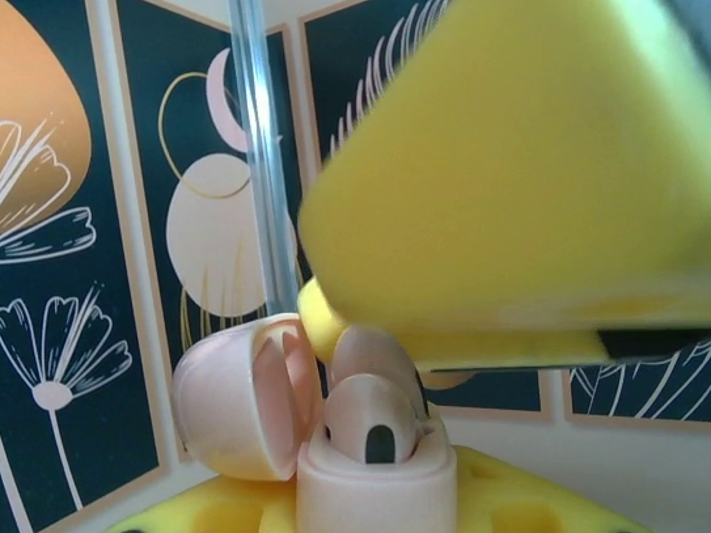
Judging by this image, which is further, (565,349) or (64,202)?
(64,202)

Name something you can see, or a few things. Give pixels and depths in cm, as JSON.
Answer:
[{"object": "charging case", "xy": [377, 514], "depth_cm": 5.5}]

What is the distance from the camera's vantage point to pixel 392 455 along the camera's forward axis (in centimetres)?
5.9

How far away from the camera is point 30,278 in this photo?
0.55 meters

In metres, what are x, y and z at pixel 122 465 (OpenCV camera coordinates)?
(-0.282, 0.241, 0.623)

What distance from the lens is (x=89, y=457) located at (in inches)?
23.19

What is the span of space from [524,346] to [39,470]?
0.60 m

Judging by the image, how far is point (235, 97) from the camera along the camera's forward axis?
2.780ft

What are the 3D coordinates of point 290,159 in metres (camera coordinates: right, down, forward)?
(-0.107, -0.176, 0.862)

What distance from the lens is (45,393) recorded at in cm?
55.4

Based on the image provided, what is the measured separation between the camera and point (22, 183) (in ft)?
1.82

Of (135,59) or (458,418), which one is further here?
(458,418)

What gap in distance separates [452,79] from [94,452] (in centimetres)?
67.2

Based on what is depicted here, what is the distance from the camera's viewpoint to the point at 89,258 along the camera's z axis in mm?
611

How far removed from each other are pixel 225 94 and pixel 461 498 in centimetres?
84.8

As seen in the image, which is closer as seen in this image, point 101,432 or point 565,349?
point 565,349

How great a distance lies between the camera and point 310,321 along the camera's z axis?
9.6cm

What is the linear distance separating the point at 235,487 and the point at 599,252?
57 mm
